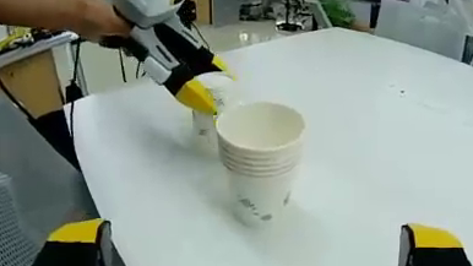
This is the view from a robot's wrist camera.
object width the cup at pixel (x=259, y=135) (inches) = 2.4
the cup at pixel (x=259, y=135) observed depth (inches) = 8.6
